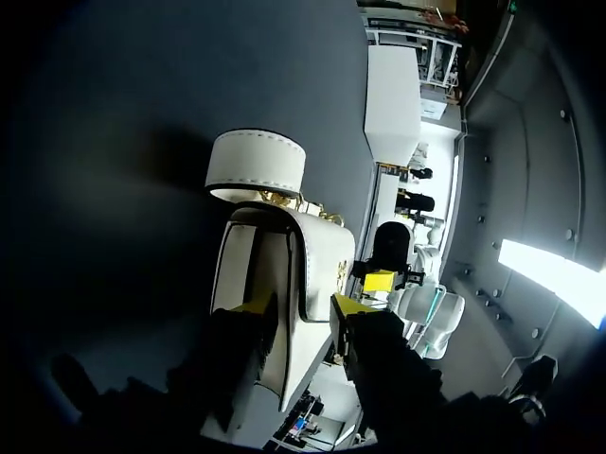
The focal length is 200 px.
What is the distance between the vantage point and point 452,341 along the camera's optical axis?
10.773 ft

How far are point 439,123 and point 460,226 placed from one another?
2.663 m

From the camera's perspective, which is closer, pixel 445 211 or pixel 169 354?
pixel 169 354

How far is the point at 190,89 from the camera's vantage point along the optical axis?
0.070m

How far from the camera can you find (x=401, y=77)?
389 mm

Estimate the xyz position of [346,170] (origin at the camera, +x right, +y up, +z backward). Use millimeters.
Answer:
(84, 106, -372)

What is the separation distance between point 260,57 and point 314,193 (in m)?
0.172

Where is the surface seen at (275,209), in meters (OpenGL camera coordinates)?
(-0.014, 0.008, -0.099)

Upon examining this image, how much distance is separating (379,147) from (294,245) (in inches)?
22.73

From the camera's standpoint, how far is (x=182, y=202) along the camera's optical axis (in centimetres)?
8.7

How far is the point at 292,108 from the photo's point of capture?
0.156m

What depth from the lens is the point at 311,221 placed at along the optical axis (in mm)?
120

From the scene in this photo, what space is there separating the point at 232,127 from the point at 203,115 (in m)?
0.023

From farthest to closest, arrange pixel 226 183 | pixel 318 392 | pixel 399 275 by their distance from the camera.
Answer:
pixel 318 392 → pixel 399 275 → pixel 226 183

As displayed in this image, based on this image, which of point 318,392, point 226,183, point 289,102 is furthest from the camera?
point 318,392

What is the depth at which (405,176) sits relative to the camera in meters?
4.582

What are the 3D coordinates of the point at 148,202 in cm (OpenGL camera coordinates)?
(-6.8, 1.0, -6.9)

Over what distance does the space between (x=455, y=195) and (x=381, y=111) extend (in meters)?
5.192

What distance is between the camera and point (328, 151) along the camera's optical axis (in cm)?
26.2

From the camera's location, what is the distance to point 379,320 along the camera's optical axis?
7.9 centimetres

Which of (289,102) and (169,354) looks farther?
(289,102)

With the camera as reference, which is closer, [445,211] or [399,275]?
[399,275]
